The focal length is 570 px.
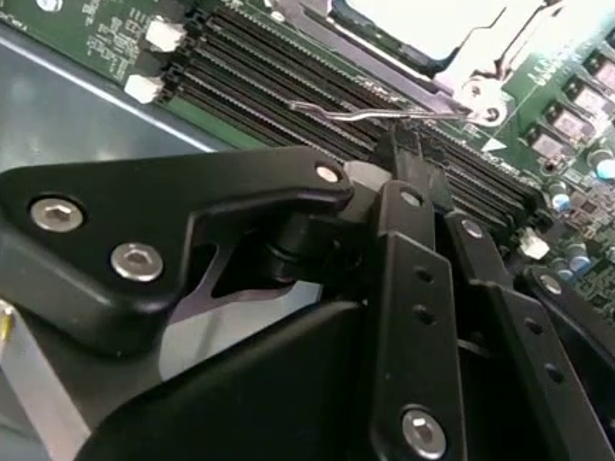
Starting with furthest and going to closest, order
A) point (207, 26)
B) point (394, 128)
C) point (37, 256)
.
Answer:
1. point (207, 26)
2. point (394, 128)
3. point (37, 256)

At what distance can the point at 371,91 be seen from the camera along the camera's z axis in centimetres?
19.1

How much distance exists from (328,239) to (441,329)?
0.115 ft

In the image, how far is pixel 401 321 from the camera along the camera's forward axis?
7.8 cm

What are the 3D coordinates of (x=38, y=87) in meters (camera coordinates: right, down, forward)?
(-0.087, -0.047, 0.188)

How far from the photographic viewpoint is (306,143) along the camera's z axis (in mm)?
206

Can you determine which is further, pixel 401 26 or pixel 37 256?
pixel 401 26

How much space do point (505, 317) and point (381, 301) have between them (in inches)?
0.94

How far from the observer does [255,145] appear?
20.9 cm

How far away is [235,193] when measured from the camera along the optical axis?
0.310 feet

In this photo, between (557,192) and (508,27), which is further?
(557,192)

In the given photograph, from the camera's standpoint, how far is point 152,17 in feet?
0.61

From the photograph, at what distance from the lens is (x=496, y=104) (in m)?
0.19

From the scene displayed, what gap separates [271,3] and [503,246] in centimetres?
12.3

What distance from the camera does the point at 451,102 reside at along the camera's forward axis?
7.43 inches

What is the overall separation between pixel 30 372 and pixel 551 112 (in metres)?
0.17

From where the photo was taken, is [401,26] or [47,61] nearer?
[401,26]

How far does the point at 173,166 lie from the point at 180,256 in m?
0.02

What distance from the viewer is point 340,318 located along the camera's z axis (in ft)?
0.28

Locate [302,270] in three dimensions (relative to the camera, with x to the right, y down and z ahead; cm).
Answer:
(-0.1, 0.8, 11.1)

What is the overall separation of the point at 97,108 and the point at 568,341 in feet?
0.53

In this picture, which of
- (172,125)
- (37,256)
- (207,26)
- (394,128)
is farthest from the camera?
(172,125)

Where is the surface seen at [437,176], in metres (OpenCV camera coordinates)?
(0.032, -0.013, 0.138)
